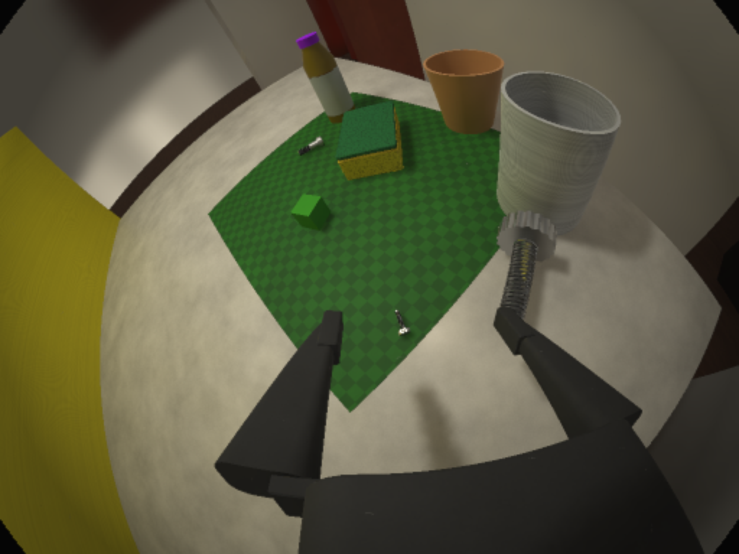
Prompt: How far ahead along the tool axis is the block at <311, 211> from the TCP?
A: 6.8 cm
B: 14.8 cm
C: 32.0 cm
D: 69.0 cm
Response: B

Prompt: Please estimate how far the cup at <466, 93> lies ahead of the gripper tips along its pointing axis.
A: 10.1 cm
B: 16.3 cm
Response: B

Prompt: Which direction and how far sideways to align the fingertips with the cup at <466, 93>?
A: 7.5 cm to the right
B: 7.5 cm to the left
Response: A

